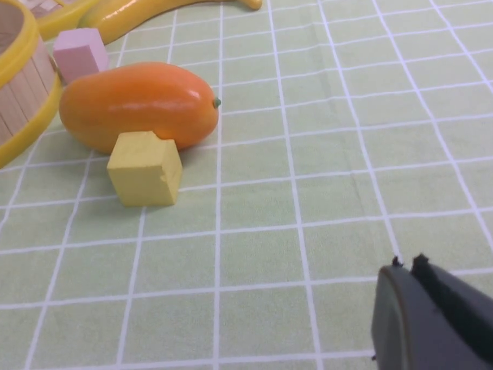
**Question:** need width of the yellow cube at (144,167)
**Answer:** 5.1 centimetres

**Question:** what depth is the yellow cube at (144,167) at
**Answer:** 30.6 centimetres

